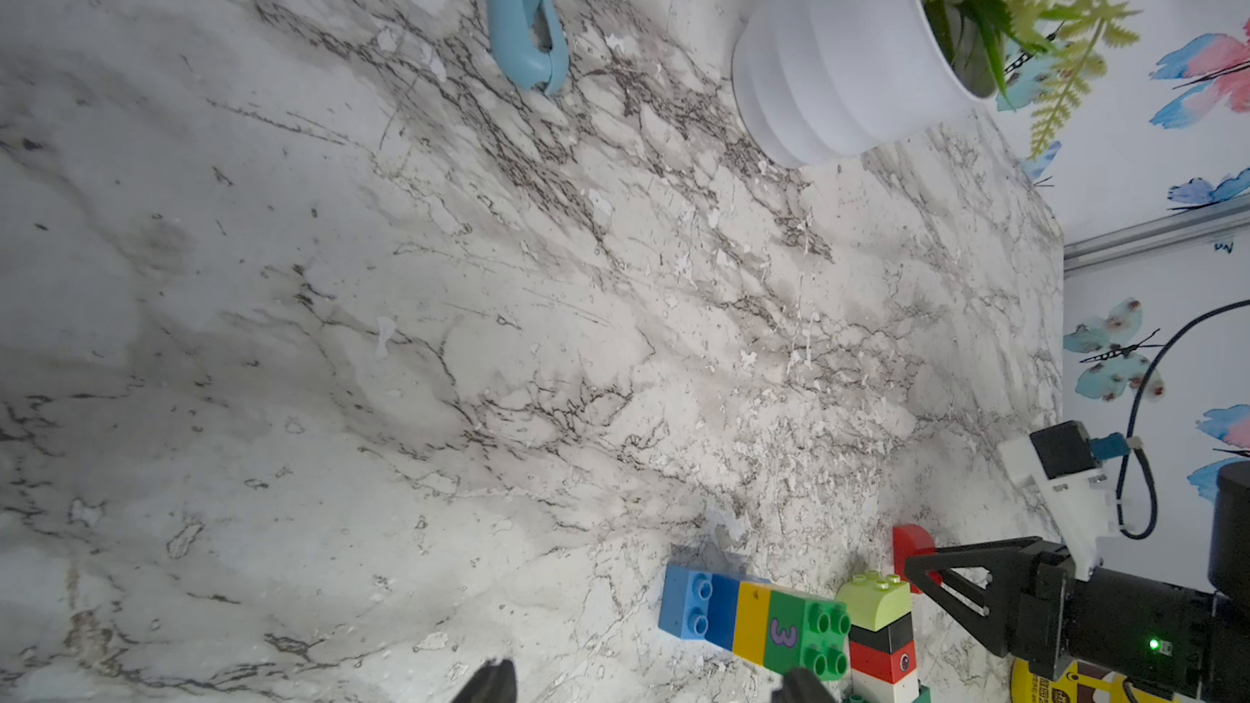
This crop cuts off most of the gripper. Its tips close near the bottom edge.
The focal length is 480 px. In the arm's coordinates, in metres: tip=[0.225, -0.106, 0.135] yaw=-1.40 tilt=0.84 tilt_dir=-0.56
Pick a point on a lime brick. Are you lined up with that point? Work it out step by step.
Lime brick: pixel (876, 594)
Going straight down, the gripper lands at: (457, 578)
Error right in the image: about 0.268 m
Error up in the image: about -0.037 m
Image right, in the arm's axes = (cos(yaw), sin(yaw)) = (cos(-1.40), sin(-1.40)) = (0.170, -0.985)
Image up, in the arm's axes = (-sin(yaw), cos(yaw)) = (0.985, 0.170)
Move = error right * image right + error up * image up = 0.268 * (0.170, -0.985) + (-0.037) * (0.985, 0.170) = (0.009, -0.270) m
New position = tip + move = (0.225, -0.106) + (0.009, -0.270) = (0.234, -0.376) m
Distance to move = sqrt(0.009^2 + (-0.270)^2) = 0.270 m
Lined up (within 0.02 m)? 0.270 >= 0.02, so no
